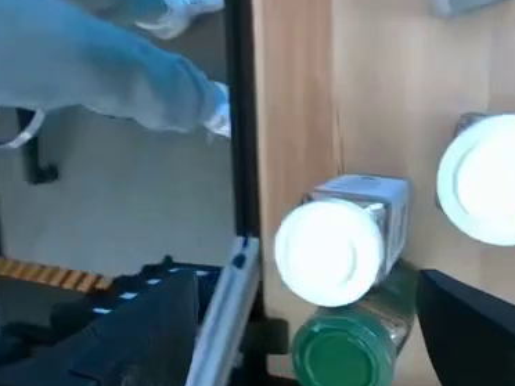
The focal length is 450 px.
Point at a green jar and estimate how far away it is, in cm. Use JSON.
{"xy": [349, 341], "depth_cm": 19.2}
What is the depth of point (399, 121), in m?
0.267
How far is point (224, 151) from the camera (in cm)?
115.9
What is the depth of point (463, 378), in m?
0.085
